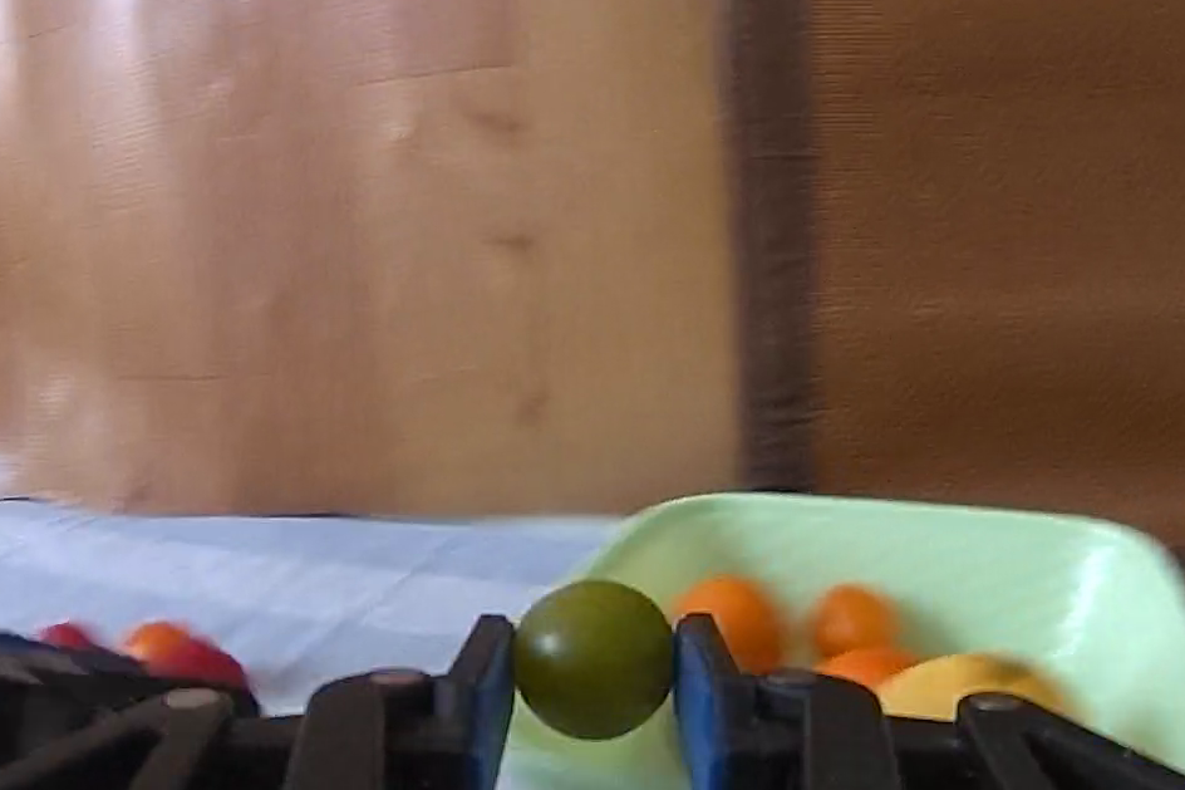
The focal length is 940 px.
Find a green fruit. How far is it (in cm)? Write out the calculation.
Location: (594, 649)
Endpoints: (594, 580), (594, 739)
Apparent size = 739 - 580 = 159 px
Physical size ≈ 2.4 cm
Distance = focal length * physical size / apparent size = 940 * 2.4 / 159 = 14.2 cm
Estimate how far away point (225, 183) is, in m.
0.454
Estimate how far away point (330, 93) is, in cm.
42.9
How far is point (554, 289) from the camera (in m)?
0.433
